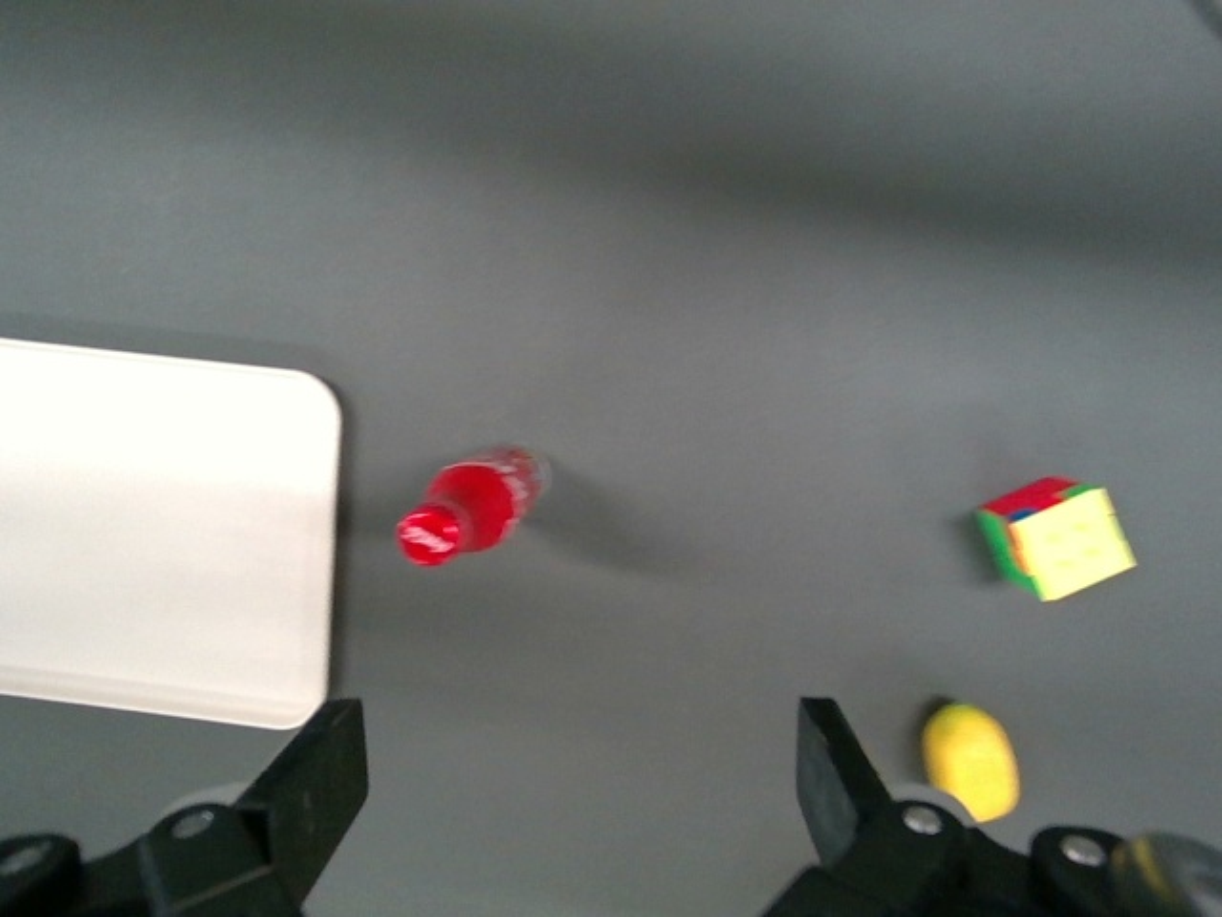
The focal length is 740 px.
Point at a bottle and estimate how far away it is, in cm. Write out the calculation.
Location: (482, 495)
Opposite edges: (440, 472), (504, 537)
Apparent size = sqrt((504 - 440)**2 + (537 - 472)**2) = 91 px
True size ~ 5.0 cm
Distance = focal length * true size / apparent size = 740 * 5.0 / 91 = 40.7 cm
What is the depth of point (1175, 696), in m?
0.517
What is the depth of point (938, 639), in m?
0.518
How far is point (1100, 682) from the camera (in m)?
0.518
